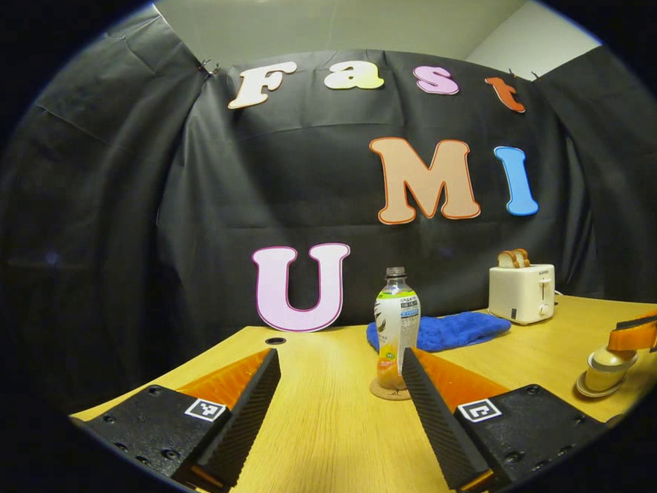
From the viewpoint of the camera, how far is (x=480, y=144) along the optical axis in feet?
2.346

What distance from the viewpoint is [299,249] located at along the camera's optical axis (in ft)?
2.508

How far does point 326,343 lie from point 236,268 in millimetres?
401

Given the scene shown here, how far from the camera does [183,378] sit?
12.99 inches

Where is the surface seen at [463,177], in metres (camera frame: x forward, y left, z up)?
(0.710, -0.464, 0.273)

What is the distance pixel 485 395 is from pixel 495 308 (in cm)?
71.4

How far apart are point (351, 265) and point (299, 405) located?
0.523 m

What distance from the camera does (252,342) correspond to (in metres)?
0.588

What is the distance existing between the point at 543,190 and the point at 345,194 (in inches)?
32.71

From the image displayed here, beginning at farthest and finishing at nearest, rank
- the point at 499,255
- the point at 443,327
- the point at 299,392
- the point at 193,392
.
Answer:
the point at 499,255 > the point at 443,327 > the point at 299,392 > the point at 193,392

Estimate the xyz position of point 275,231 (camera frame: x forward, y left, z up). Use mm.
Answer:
(773, 173, 54)

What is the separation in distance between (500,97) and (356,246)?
42.22 inches

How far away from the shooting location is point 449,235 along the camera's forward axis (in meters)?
0.717

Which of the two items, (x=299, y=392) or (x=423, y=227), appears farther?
(x=423, y=227)

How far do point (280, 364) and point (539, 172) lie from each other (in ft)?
3.928

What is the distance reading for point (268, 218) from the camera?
77.7 centimetres

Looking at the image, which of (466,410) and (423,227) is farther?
(423,227)

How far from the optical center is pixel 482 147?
2.342 ft

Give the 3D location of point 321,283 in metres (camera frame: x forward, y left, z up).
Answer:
(0.747, 0.022, -0.130)

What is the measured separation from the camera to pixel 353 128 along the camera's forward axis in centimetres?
74.5

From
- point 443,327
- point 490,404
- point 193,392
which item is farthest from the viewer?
point 443,327

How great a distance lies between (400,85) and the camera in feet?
2.482

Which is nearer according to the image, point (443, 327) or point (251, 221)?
point (443, 327)
